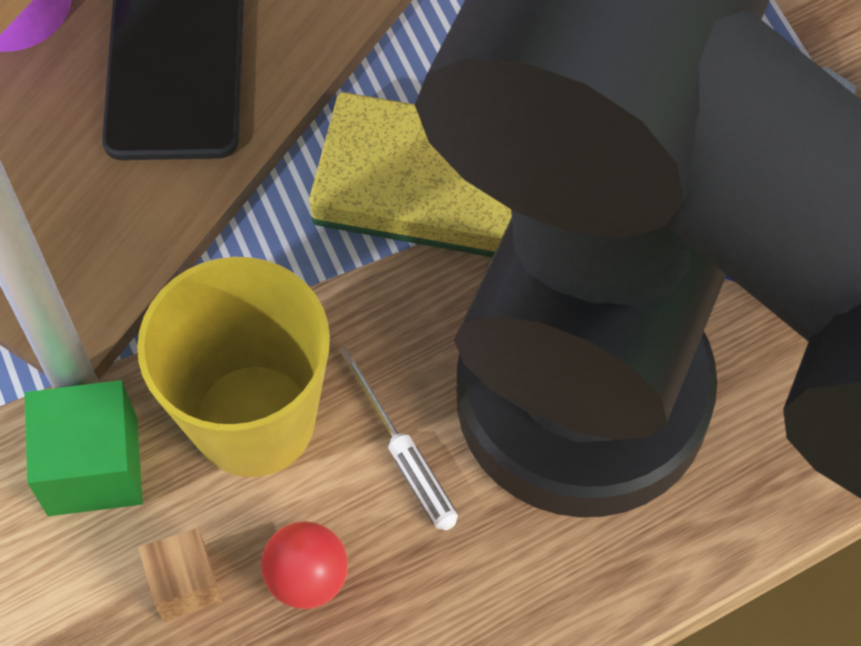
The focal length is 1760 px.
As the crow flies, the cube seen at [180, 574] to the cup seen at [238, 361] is 12 centimeters.
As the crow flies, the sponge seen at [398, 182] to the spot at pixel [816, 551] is 27 centimeters.
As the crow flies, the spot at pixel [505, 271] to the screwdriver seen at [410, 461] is 16 centimeters.
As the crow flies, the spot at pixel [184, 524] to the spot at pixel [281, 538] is 6 centimeters.
